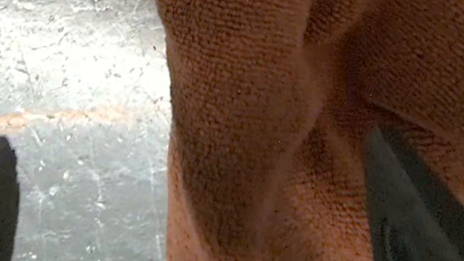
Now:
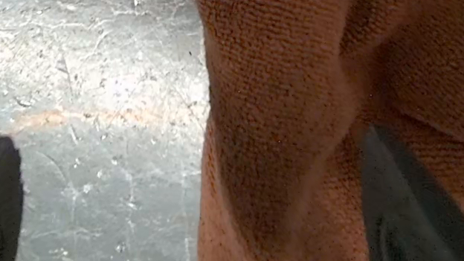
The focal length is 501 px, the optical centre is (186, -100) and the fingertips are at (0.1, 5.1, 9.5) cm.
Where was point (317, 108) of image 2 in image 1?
[281, 104]
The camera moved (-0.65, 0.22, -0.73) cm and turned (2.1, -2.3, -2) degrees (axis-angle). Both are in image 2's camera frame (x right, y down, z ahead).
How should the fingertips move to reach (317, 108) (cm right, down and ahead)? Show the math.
Match in image 1: (281, 104)
Lens distortion: small
Without the rotation = (281, 104) rotated by (-2.1, 2.3, 2) degrees = (296, 131)
Shift in y = 131 - 108 = 23 px
Pixels from centre = 131 - (-100) = 231 px
Depth = (focal length · move down - pixels from centre · move ahead) / shift = (501 · 0.22 - 231 · (-0.73)) / 23 = (110.22 - (-168.63)) / 23 = 278.85 / 23 = 12.1 cm
Right of the camera ≈ 3.2 cm
Down from the camera ≈ 4.7 cm
From the fingertips = (right, down, depth) - fingertips = (3.2, 4.7, 12.1) - (0.1, 5.1, 9.5) = (3.1, -0.4, 2.6) cm
Is that point where the fingertips would close? no
